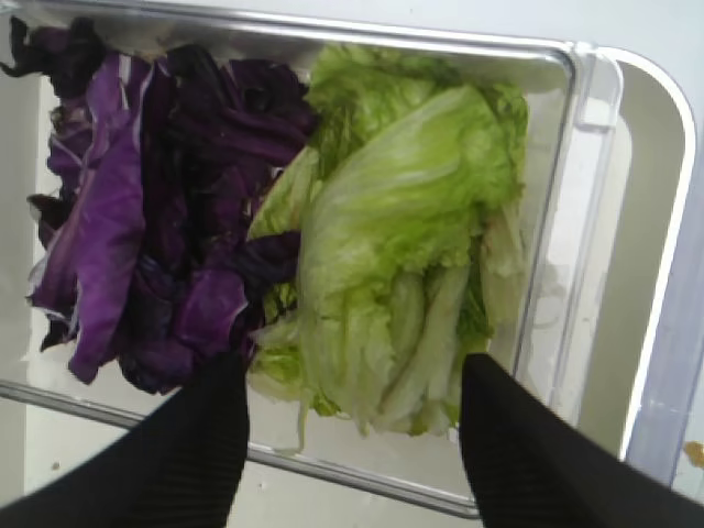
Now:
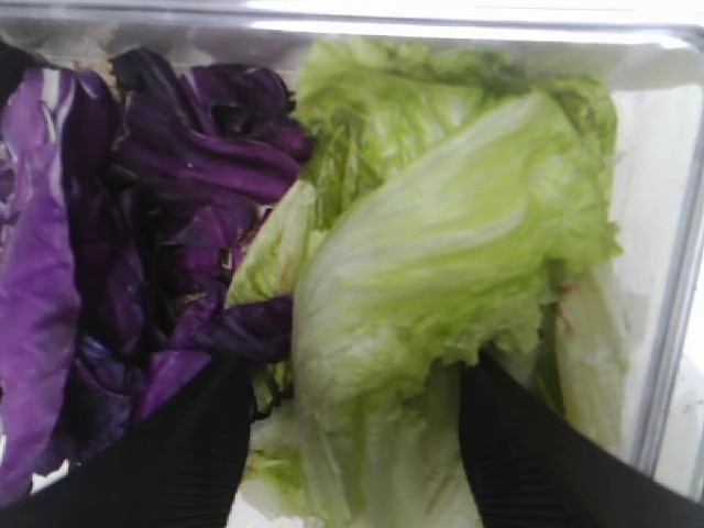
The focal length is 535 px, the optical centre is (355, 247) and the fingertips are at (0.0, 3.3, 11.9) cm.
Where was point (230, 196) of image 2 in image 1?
[251, 159]
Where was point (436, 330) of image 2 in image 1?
[400, 245]
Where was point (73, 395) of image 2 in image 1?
[131, 299]
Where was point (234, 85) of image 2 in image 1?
[261, 75]
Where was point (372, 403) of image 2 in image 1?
[354, 299]
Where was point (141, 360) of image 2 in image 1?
[184, 275]
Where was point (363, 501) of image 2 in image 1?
[346, 368]
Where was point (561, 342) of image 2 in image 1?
[483, 262]
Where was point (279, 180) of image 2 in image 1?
[290, 149]
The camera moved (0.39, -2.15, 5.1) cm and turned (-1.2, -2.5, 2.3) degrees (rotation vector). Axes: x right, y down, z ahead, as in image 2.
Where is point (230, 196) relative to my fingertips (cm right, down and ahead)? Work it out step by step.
In image 1: (251, 159)
Lens distortion: small
With the camera's turn undone = (251, 159) rotated by (1.2, 2.5, -2.3) degrees = (271, 152)
Parallax in y = 152 - 196 = -44 px
Pixels from centre = 152 - 247 = -95 px
Depth = (focal length · move down - pixels from centre · move ahead) / parallax = (535 · (-2.15) - (-95) · 5.1) / (-44) = (-1150.25 - (-484.5)) / (-44) = -665.75 / (-44) = 15.1 cm
Right of the camera = (x - centre x) · depth / focal length = (230 - 355) · 15.1 / 535 = -3.5 cm
Down from the camera = (y - centre y) · depth / focal length = (196 - 247) · 15.1 / 535 = -1.4 cm
From the fingertips = (right, down, depth) - fingertips = (-3.5, -1.4, 15.1) - (0.0, 3.3, 11.9) = (-3.5, -4.7, 3.2) cm
Between the fingers? no
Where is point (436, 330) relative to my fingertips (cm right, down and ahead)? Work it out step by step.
In image 1: (400, 245)
Lens distortion: small
With the camera's turn undone = (400, 245) rotated by (1.2, 2.5, -2.3) degrees = (423, 231)
Parallax in y = 231 - 330 = -99 px
Pixels from centre = 231 - 247 = -16 px
Depth = (focal length · move down - pixels from centre · move ahead) / parallax = (535 · (-2.15) - (-16) · 5.1) / (-99) = (-1150.25 - (-81.6)) / (-99) = -1068.65 / (-99) = 10.8 cm
Right of the camera = (x - centre x) · depth / focal length = (436 - 355) · 10.8 / 535 = 1.6 cm
Down from the camera = (y - centre y) · depth / focal length = (330 - 247) · 10.8 / 535 = 1.7 cm
From the fingertips = (right, down, depth) - fingertips = (1.6, 1.7, 10.8) - (0.0, 3.3, 11.9) = (1.6, -1.6, -1.1) cm
Between the fingers? no
